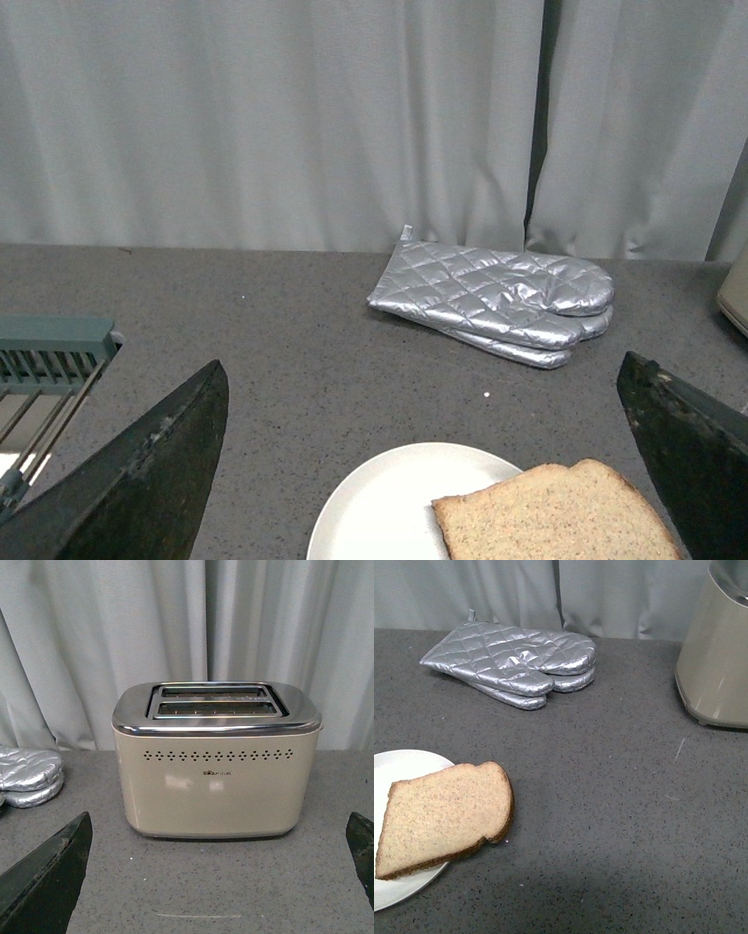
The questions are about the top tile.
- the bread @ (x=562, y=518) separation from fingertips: 11.0 in.
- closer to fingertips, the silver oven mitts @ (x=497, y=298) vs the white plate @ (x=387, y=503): The white plate.
